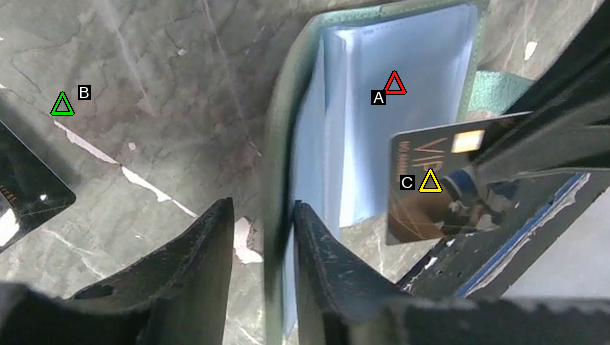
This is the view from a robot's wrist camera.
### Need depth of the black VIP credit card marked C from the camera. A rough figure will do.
about 0.17m

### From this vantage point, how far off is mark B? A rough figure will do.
about 0.13m

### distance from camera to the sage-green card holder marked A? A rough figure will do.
about 0.19m

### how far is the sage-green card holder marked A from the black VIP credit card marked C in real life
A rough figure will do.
about 0.05m

